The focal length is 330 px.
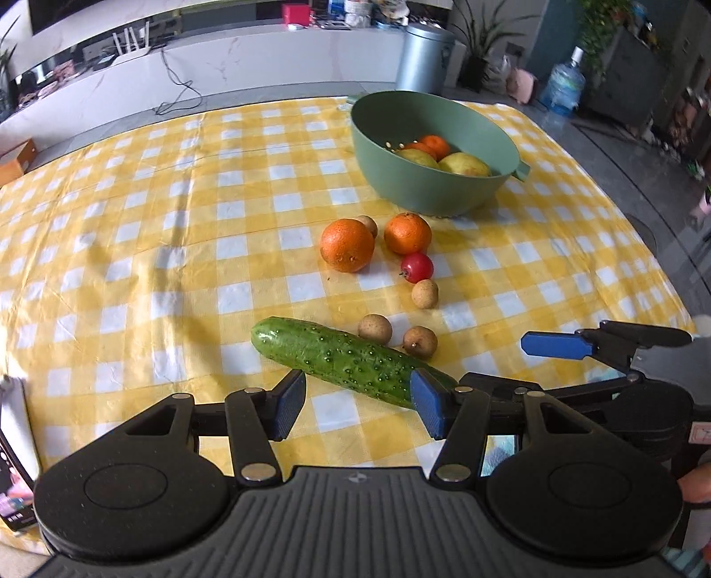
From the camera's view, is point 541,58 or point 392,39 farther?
point 541,58

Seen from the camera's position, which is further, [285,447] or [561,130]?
[561,130]

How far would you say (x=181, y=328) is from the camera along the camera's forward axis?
245mm

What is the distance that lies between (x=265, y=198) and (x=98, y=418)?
279 millimetres

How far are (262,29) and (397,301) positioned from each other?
1.708 m

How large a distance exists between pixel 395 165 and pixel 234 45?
1510 mm

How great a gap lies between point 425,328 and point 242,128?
0.391 metres

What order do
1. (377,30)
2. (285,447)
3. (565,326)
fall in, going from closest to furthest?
(285,447)
(565,326)
(377,30)

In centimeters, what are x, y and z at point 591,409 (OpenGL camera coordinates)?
(10.3, -4.9, -11.3)

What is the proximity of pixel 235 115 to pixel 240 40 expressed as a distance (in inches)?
47.65

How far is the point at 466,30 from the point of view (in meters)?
1.478

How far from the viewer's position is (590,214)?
422 mm

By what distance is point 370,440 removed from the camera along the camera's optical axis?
22.4cm

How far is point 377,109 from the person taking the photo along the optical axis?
370 mm

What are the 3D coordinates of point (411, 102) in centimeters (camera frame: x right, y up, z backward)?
(7.3, 26.1, -38.4)

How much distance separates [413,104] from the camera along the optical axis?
0.386 meters

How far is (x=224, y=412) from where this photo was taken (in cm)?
9.4

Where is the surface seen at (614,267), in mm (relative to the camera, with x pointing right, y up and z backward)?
(359, 42, -359)

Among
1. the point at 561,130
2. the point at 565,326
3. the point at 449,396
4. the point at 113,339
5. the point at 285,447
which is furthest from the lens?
the point at 561,130

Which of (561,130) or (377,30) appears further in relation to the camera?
(561,130)

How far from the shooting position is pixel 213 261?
11.44 inches

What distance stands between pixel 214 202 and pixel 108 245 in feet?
0.438

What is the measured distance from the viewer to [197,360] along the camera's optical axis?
0.765 feet
